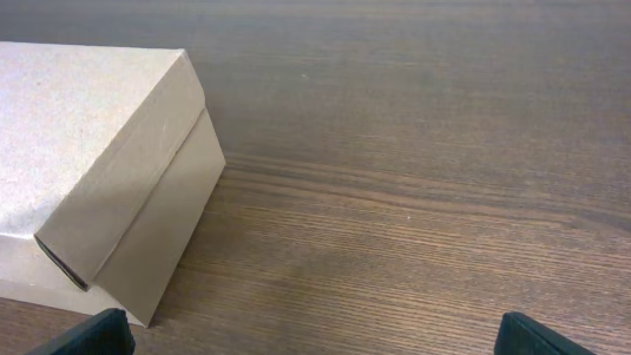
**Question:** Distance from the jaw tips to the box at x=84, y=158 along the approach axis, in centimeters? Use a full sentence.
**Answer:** The fingertips would come level with the box after a forward move of 9 cm.

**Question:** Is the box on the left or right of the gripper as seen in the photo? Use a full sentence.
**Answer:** With the gripper as reference, the box sits to the left.

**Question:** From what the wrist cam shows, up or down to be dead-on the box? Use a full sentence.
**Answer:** Seen from the hand camera, aiming at the box calls for a shift up.

